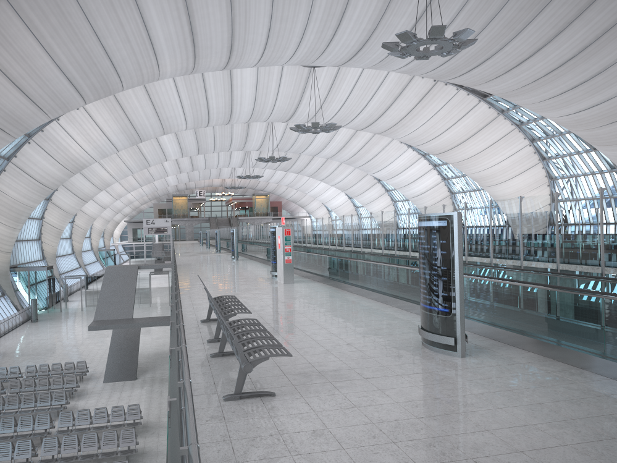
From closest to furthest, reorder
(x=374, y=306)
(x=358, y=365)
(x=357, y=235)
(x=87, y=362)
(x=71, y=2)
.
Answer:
1. (x=358, y=365)
2. (x=374, y=306)
3. (x=357, y=235)
4. (x=71, y=2)
5. (x=87, y=362)

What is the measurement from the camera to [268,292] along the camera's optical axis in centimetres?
1513

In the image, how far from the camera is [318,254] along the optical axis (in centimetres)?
1806

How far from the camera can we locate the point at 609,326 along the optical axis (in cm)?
609

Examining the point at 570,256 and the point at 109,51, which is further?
the point at 109,51

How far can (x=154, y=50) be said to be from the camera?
2711cm

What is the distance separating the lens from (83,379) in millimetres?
25448

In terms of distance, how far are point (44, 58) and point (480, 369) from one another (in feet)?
80.1

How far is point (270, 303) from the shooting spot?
12819 millimetres

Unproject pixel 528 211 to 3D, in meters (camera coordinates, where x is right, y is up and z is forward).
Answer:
(3.93, 0.35, 9.82)

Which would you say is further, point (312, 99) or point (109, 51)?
point (312, 99)

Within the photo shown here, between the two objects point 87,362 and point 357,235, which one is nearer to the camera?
point 357,235

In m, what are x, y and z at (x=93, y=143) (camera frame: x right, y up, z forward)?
(-16.97, 6.92, 43.18)

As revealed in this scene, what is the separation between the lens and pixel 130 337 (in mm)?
28592

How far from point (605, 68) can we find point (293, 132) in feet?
123

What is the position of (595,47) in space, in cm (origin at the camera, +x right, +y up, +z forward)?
(1595, 1019, 3055)

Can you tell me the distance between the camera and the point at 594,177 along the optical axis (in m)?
46.3

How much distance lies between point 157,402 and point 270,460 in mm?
19280

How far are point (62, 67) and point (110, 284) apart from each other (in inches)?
420

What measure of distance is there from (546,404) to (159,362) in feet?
84.9

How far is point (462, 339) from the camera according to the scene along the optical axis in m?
7.07

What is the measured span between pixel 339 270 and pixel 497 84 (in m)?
25.3

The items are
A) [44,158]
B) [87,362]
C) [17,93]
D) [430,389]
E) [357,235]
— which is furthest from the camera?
[44,158]
